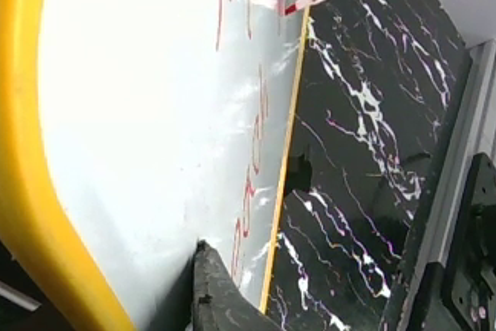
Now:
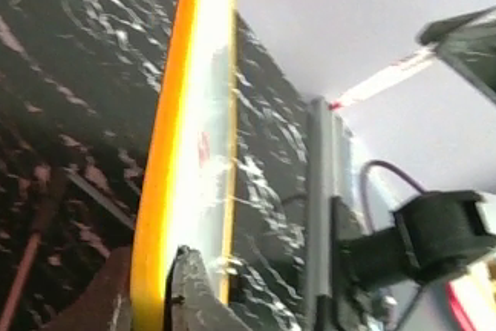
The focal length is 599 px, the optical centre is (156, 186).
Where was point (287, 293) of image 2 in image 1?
[383, 248]
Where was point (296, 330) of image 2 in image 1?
[385, 293]
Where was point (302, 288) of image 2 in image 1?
[406, 248]
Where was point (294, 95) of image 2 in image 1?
[450, 30]
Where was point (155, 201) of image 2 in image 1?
moved
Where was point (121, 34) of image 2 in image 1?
out of view
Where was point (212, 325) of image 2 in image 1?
on the gripper
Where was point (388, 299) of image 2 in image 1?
out of view
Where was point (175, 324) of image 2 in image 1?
on the gripper
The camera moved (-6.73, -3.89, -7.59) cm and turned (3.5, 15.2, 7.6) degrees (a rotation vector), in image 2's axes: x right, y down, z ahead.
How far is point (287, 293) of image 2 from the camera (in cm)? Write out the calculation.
Match in image 1: (383, 248)
Lens distortion: small
Corrected for the turn = (383, 248) rotated by (-3.5, -15.2, -7.6) degrees = (224, 262)
Parallax in x = 224 - 287 = -63 px
Pixels from centre = 224 - 156 = 68 px
Depth = (focal length * move right - pixels from centre * move ahead) / parallax = (599 * (-6.73) - 68 * (-7.59)) / (-63) = (-4031.27 - (-516.12)) / (-63) = -3515.15 / (-63) = 55.8 cm
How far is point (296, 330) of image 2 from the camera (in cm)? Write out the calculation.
Match in image 1: (385, 293)
Lens distortion: small
Corrected for the turn = (385, 293) rotated by (-3.5, -15.2, -7.6) degrees = (231, 304)
Parallax in x = 231 - 296 = -65 px
Pixels from centre = 231 - 156 = 75 px
Depth = (focal length * move right - pixels from centre * move ahead) / parallax = (599 * (-6.73) - 75 * (-7.59)) / (-65) = (-4031.27 - (-569.25)) / (-65) = -3462.02 / (-65) = 53.3 cm
